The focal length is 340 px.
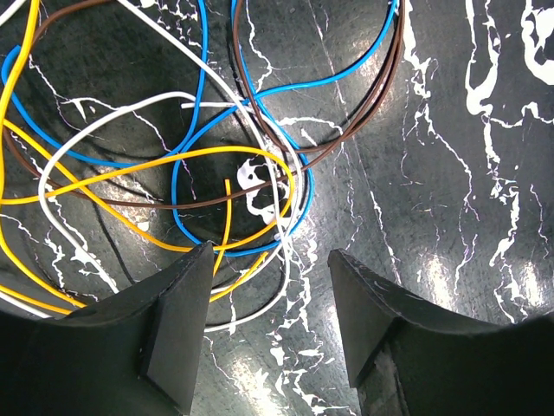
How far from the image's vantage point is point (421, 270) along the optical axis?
0.21m

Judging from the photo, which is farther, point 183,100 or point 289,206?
point 289,206

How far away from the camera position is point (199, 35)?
0.14 metres

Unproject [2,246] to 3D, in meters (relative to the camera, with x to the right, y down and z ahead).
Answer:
(-0.115, 0.015, 0.139)

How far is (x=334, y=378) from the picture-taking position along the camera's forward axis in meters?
0.22

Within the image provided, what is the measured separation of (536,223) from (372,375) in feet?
0.64

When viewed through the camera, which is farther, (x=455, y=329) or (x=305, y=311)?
(x=305, y=311)

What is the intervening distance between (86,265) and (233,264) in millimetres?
70

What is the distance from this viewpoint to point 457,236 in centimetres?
20.7

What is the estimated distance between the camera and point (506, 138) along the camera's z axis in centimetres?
19.4

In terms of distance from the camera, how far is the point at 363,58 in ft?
0.53

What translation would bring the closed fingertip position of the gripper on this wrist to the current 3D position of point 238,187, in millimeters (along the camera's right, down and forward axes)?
(-18, -31, 17)

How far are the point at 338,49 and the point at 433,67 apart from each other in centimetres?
5.3

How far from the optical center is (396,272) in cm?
20.5

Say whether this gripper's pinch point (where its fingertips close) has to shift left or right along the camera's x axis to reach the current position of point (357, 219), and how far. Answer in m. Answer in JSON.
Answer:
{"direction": "right", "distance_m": 0.046}

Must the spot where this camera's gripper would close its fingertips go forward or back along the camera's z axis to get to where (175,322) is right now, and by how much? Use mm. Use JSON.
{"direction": "back", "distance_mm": 60}

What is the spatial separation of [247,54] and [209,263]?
9.2 cm

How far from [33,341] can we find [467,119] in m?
0.21

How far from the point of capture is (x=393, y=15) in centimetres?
15.7

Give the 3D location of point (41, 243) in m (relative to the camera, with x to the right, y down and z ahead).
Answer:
(-0.108, 0.015, 0.153)

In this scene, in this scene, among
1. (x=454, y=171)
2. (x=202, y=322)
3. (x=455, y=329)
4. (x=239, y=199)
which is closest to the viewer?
(x=455, y=329)

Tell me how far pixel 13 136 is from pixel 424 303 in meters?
0.17

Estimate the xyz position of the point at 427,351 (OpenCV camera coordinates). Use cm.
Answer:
(2.7, 2.5, 6.0)

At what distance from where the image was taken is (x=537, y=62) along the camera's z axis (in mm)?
183

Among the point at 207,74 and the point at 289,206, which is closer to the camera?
the point at 207,74

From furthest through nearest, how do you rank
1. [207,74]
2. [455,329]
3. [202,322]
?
[207,74] > [202,322] > [455,329]

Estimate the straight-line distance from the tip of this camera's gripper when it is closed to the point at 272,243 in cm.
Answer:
3.0
